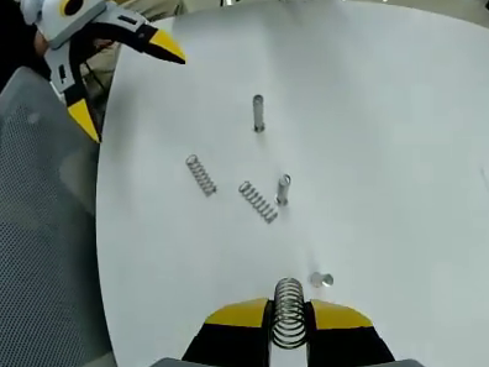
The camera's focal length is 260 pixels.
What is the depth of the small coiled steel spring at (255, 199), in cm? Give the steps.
True size: about 5.5 cm
Endpoints: (241, 185), (275, 219)
Size in the image = sqrt((275 - 241)^2 + (219 - 185)^2) = 48 px
Distance from the camera = focal length * true size / size in the image = 260 * 5.5 / 48 = 29.8 cm
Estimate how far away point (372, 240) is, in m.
0.287
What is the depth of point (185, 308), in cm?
24.6
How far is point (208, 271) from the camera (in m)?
0.263
